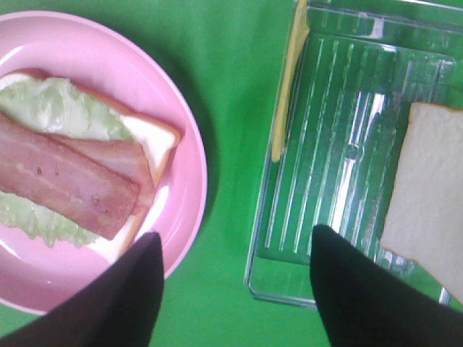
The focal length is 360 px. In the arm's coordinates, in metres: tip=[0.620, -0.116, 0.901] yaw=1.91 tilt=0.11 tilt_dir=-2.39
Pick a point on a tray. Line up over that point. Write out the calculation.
Tray: pixel (370, 61)
Where the gripper would land: (236, 146)
Gap right in the image ≈ 0.096 m
Gap up in the image ≈ 0.063 m
Image right, in the arm's axes = (cos(yaw), sin(yaw)) = (cos(1.91), sin(1.91)) = (-0.333, 0.943)
Image up, in the arm's axes = (-sin(yaw), cos(yaw)) = (-0.943, -0.333)
Move = gap right * image right + gap up * image up = 0.096 * (-0.333, 0.943) + 0.063 * (-0.943, -0.333) = (-0.091, 0.070) m
New position = tip + move = (0.620, -0.116) + (-0.091, 0.070) = (0.529, -0.046) m
Distance to move = sqrt((-0.091)^2 + 0.070^2) = 0.115 m
Lined up before moving (within 0.02 m)? 0.115 >= 0.02, so no
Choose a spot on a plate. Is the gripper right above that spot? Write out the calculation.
Plate: pixel (66, 45)
Where the gripper would land: (236, 146)
Gap right in the image ≈ -0.119 m
Gap up in the image ≈ 0.072 m
Image right, in the arm's axes = (cos(yaw), sin(yaw)) = (cos(1.91), sin(1.91)) = (-0.333, 0.943)
Image up, in the arm's axes = (-sin(yaw), cos(yaw)) = (-0.943, -0.333)
Move = gap right * image right + gap up * image up = -0.119 * (-0.333, 0.943) + 0.072 * (-0.943, -0.333) = (-0.028, -0.136) m
New position = tip + move = (0.620, -0.116) + (-0.028, -0.136) = (0.592, -0.252) m
Distance to move = sqrt((-0.028)^2 + (-0.136)^2) = 0.139 m
Lined up (within 0.02 m)? 0.139 >= 0.02, so no
